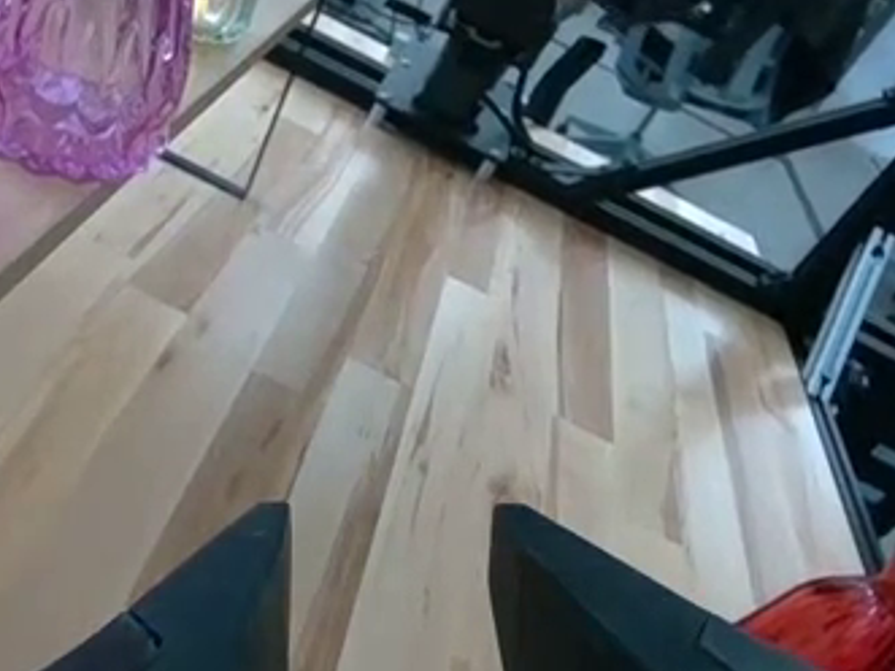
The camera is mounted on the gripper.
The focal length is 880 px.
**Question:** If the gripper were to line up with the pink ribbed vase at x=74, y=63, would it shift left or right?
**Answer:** With the gripper as reference, the pink ribbed vase at x=74, y=63 sits to the left.

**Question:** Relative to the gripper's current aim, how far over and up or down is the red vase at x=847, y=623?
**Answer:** Lining the jaws up with the red vase at x=847, y=623 requires a translation of 22.8 cm to the right and 17.9 cm down.

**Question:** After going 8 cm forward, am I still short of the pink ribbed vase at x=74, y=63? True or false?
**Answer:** True

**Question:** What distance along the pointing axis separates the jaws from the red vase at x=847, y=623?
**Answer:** In the pointing direction, the distance still to close between the jaws and the red vase at x=847, y=623 is 24.0 cm.

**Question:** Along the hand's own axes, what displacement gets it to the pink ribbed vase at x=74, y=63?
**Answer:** The fingertips will meet the pink ribbed vase at x=74, y=63 after a gripper-frame move of 8.6 cm to the left, 5.8 cm up and 18.5 cm forward.

